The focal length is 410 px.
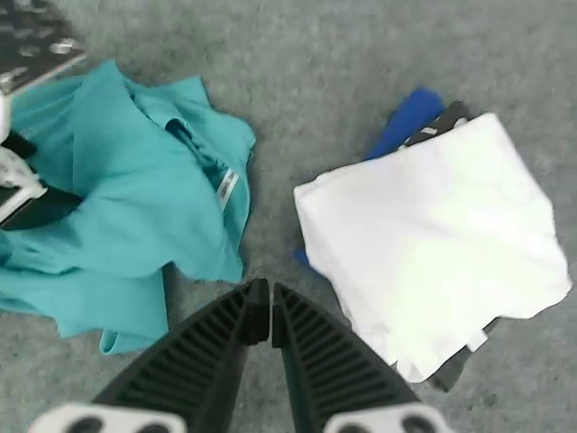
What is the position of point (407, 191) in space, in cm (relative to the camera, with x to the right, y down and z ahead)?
(7.5, -1.7, 27.6)

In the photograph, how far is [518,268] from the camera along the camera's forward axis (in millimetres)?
276

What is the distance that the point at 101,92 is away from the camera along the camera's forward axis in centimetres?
26.3

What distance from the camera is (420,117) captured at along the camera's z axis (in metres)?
0.318

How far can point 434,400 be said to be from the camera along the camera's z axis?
322 millimetres

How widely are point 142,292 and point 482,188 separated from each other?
0.243 metres

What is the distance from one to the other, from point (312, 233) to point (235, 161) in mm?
79

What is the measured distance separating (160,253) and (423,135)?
8.00 inches

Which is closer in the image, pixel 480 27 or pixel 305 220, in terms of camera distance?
pixel 305 220

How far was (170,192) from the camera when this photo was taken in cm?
26.9

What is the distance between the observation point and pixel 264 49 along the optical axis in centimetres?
31.9

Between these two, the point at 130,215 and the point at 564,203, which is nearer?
the point at 130,215

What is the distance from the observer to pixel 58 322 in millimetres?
266

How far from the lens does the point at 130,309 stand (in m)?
0.269

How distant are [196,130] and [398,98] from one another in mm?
168

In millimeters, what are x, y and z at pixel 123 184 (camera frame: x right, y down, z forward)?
(-112, -21, 264)

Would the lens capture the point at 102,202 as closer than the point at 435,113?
Yes
